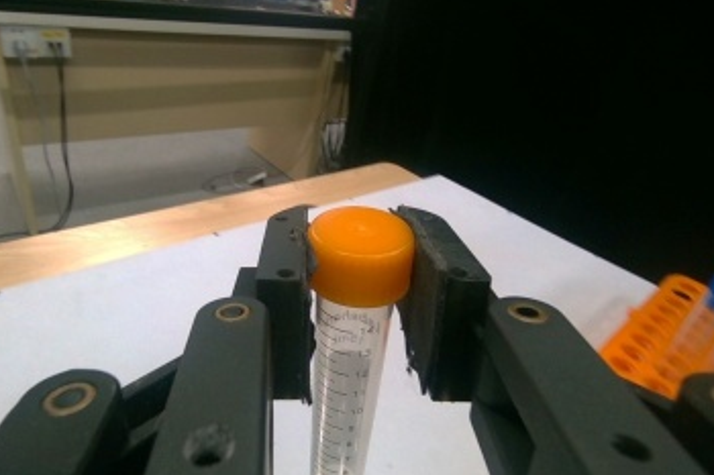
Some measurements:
<question>Find the distance between the orange cap and the camera.
A) 78 mm B) 163 mm C) 18 mm D) 37 mm</question>
<answer>A</answer>
<question>In the real world, how wide is the orange cap?</question>
<answer>18 mm.</answer>
